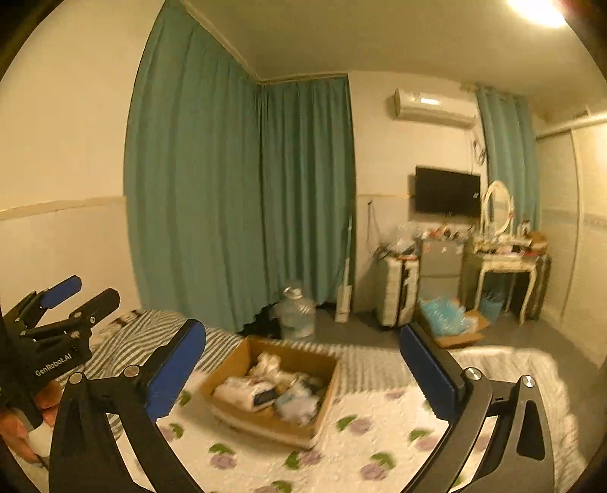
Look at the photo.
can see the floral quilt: 1
